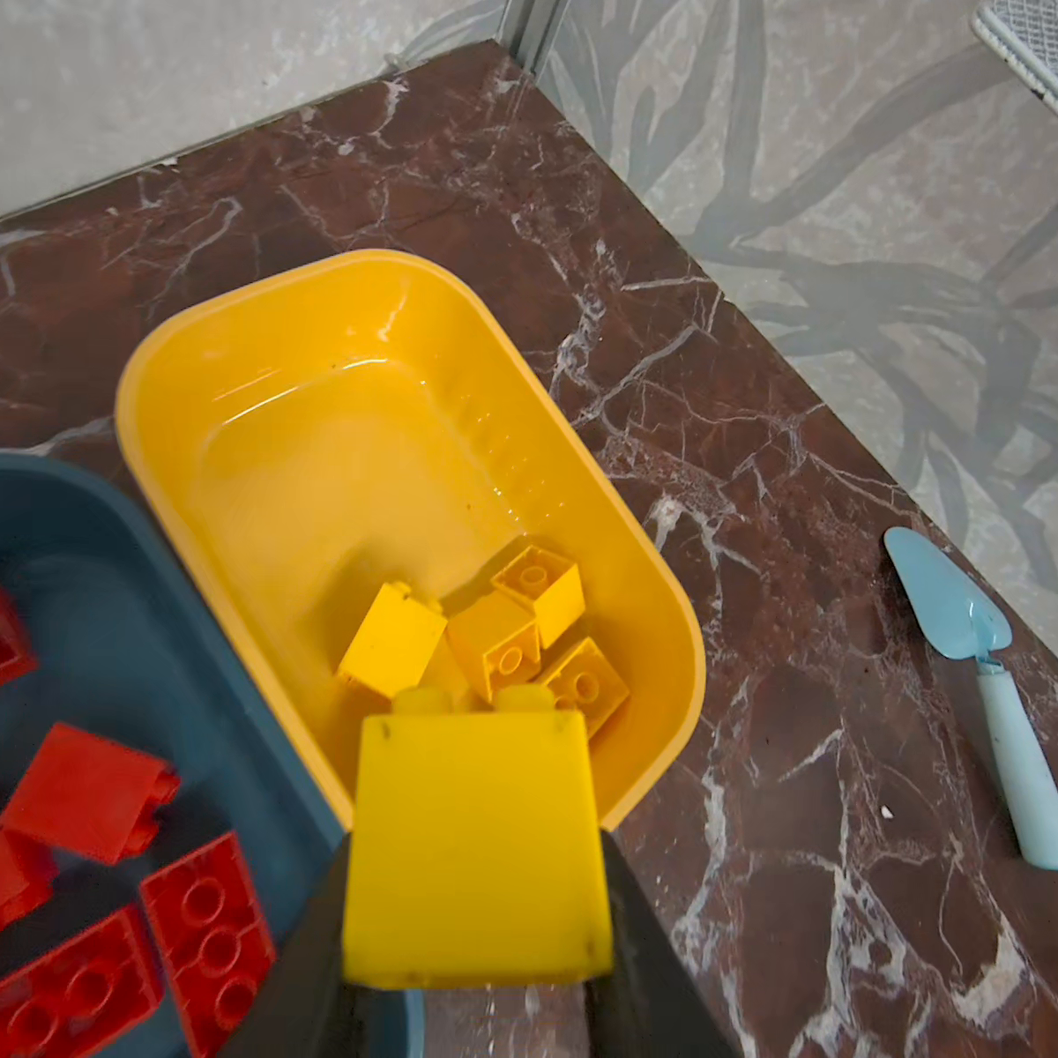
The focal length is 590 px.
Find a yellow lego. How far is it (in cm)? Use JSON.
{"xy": [474, 861], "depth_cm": 7.4}
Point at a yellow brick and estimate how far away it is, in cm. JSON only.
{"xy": [492, 629], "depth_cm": 26.8}
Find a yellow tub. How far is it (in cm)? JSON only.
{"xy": [351, 446], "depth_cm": 30.3}
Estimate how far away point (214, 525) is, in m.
0.27
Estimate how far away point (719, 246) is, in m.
0.49
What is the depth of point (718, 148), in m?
0.45
